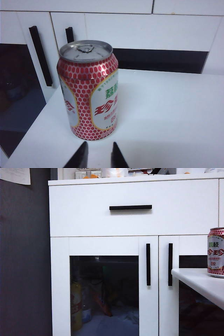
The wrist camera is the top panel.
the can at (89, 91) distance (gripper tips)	3 inches
